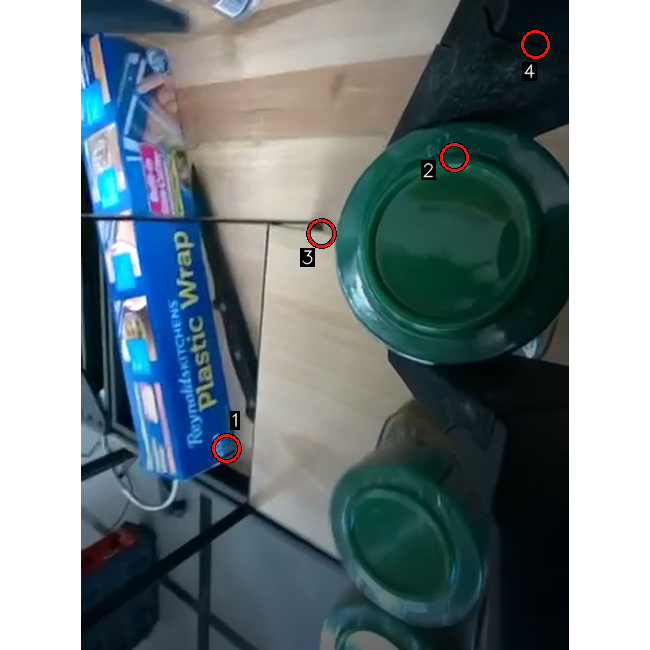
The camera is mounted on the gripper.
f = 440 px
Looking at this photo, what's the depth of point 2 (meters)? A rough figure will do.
0.07
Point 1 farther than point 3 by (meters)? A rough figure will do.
0.13
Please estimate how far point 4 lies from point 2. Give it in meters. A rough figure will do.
0.02
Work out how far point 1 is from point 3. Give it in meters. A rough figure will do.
0.22
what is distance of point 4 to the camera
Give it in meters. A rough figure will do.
0.06
